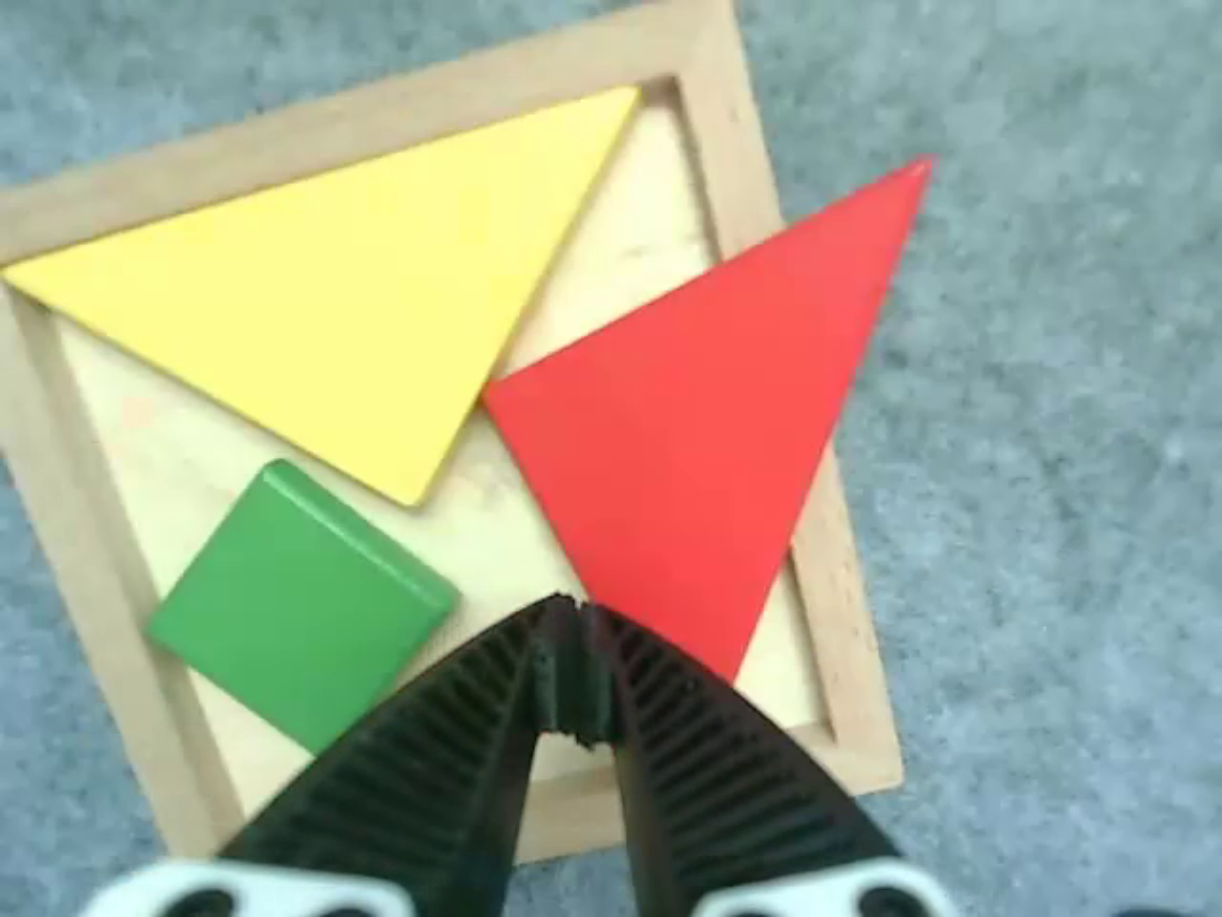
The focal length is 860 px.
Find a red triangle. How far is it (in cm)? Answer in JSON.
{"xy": [695, 447], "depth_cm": 12.4}
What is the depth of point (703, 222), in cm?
12.5
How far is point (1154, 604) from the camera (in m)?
0.137
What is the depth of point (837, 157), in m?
0.126
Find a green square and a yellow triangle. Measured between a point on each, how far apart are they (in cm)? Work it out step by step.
Green square: pixel (300, 604), depth: about 13.1 cm
Yellow triangle: pixel (333, 289), depth: about 12.2 cm
Gap across the image: about 4.7 cm
Depth gap = 13.1 - 12.2 = 0.9 cm
Straight-line distance = sqrt(gap across the image^2 + depth gap^2) = sqrt(4.7^2 + 0.9^2) = 4.8 cm
